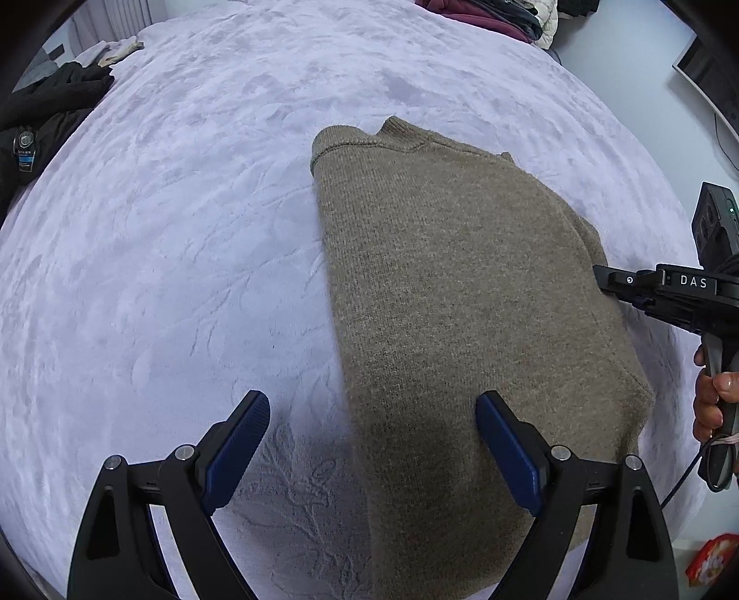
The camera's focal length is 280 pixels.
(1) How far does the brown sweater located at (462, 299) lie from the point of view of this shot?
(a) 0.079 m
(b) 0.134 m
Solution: b
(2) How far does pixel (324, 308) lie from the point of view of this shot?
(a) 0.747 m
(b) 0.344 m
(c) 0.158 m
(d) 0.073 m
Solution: c
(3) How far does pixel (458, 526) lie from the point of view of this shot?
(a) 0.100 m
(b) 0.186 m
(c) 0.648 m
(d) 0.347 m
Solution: a
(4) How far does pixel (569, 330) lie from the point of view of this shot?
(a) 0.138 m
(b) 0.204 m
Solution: a
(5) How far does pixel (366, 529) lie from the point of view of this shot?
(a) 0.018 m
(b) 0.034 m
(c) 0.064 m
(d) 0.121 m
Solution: d
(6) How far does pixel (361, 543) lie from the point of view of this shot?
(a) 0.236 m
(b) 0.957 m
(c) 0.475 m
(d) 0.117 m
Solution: d
